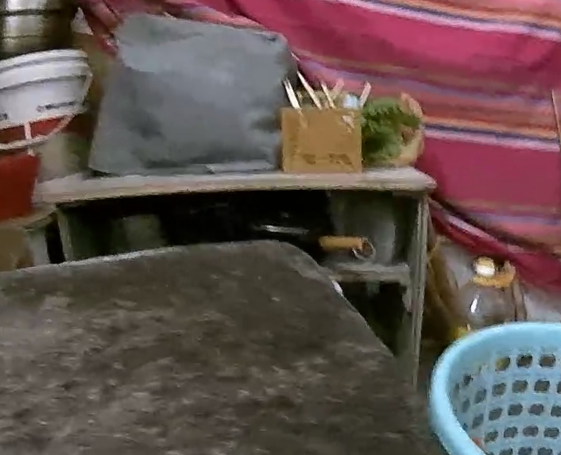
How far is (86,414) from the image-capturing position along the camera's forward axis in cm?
29.3

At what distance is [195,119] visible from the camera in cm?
100.8

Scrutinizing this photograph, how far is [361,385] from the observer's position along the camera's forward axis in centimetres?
30.9

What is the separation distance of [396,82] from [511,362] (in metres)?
1.03

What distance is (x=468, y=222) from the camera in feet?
4.46

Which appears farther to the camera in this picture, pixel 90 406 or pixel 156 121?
pixel 156 121

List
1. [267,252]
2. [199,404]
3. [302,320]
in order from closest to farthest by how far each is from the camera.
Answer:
[199,404]
[302,320]
[267,252]

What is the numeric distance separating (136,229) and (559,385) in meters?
0.92

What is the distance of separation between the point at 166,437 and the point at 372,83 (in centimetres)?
116.3

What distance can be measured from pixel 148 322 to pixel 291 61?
29.08 inches

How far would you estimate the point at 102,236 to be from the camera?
1.09m

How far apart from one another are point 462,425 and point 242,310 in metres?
0.22

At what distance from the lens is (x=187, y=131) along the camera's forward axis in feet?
3.35

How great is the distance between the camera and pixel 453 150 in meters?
1.31

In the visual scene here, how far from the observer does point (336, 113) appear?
3.081 feet

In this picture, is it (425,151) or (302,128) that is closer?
(302,128)

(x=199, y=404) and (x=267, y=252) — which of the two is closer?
(x=199, y=404)

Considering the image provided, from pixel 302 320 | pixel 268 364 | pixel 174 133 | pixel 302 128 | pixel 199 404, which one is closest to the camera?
pixel 199 404

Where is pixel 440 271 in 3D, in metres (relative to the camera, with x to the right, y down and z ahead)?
(0.427, 0.106, 1.258)

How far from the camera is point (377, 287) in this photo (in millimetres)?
1127

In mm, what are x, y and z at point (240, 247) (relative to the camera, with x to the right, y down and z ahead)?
(-52, 25, 631)

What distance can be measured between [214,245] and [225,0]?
34.58 inches

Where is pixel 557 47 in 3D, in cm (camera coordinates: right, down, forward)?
(80.2, -57.9, 122.3)
